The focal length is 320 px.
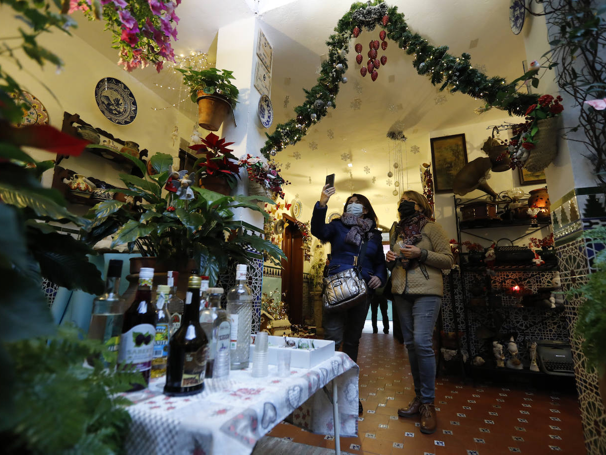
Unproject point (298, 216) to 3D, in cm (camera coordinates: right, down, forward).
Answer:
(-10, -27, 744)

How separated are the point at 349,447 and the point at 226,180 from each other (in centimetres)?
186

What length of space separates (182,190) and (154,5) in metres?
0.76

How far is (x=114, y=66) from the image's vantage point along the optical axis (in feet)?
11.1

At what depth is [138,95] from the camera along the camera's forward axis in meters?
3.61

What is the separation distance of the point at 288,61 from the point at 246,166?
161 cm

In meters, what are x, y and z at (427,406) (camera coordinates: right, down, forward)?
(0.83, 1.19, 2.08)

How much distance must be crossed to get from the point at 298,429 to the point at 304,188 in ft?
18.2

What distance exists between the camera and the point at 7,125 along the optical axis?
519mm

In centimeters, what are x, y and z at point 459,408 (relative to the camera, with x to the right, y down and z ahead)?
(122, 141, 243)

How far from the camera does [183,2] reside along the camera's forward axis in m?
2.71

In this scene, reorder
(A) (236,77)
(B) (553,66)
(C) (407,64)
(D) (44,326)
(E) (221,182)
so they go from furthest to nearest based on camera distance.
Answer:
(C) (407,64) → (A) (236,77) → (E) (221,182) → (B) (553,66) → (D) (44,326)

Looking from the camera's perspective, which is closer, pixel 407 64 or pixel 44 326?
pixel 44 326

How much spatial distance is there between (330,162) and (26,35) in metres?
5.37

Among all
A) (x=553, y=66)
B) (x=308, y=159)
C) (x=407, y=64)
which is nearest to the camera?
(x=553, y=66)

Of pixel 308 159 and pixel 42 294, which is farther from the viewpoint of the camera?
pixel 308 159

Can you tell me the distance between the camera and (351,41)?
3.11 meters

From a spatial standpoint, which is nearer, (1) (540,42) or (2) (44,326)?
(2) (44,326)

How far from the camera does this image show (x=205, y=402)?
2.29 feet

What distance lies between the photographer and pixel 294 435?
193 cm

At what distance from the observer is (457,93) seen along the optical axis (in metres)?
3.64

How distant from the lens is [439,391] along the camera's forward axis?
2.90 metres

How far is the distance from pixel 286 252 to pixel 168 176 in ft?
18.4
